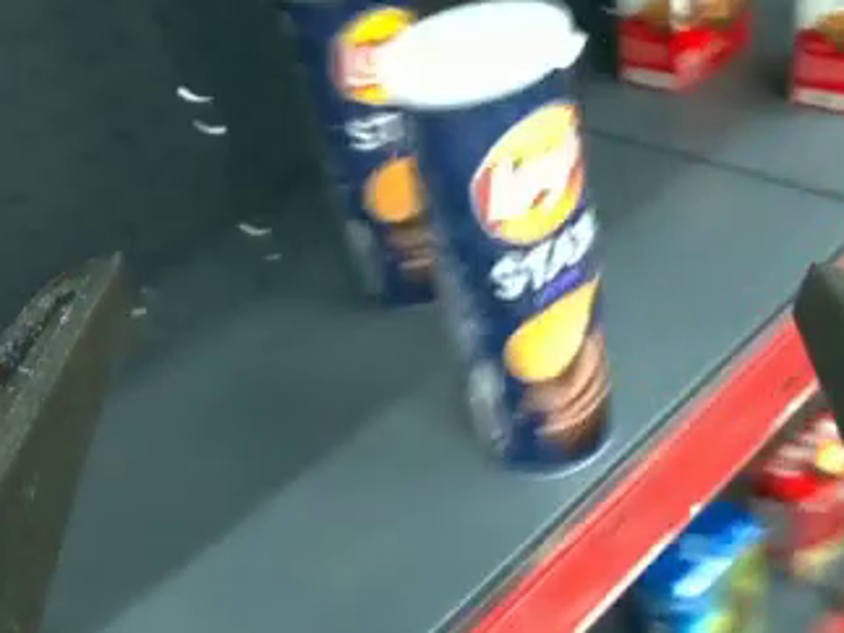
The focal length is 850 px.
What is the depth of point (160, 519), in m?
0.438
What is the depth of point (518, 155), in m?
0.309
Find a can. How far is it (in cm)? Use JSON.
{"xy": [476, 66], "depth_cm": 30.7}
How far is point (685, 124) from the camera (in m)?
0.588
